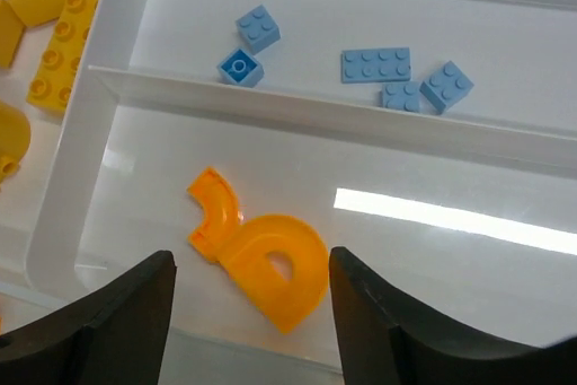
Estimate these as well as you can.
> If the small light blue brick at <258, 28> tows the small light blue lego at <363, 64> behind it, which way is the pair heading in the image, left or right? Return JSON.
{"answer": "left"}
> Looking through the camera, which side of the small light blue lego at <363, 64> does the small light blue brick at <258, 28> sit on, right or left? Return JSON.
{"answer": "left"}
